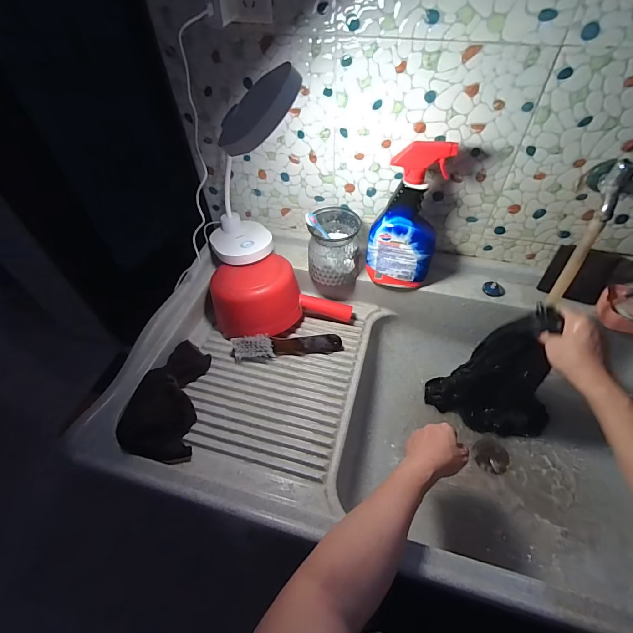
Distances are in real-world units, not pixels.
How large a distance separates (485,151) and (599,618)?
623mm

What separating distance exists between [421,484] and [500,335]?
299 mm

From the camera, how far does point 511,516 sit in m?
0.602

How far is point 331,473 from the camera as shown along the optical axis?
526 millimetres

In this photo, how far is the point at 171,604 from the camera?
21.37 inches

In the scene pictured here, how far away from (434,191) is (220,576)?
30.35 inches

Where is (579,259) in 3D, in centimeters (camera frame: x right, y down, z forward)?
(41.3, -9.0, 55.4)

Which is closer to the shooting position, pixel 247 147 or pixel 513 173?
pixel 247 147

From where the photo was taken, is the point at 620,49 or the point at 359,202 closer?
the point at 620,49

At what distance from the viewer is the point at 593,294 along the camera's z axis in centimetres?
65.8

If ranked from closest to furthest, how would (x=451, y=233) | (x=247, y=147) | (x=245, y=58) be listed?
(x=247, y=147)
(x=245, y=58)
(x=451, y=233)

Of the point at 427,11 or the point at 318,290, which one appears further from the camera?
the point at 318,290

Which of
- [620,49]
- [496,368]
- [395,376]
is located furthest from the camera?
[395,376]

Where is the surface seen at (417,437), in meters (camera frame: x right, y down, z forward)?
(0.152, 0.182, 0.531)

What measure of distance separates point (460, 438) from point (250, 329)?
0.472 m

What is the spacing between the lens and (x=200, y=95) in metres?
0.619

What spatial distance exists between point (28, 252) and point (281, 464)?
119.0cm

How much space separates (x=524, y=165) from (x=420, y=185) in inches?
6.71

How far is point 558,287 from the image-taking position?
589 millimetres

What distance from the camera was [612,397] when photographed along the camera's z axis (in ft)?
1.331

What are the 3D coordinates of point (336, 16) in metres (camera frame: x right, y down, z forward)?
(0.028, -0.419, 0.492)

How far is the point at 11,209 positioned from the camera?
1.042 meters

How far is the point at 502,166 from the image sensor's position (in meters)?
0.578
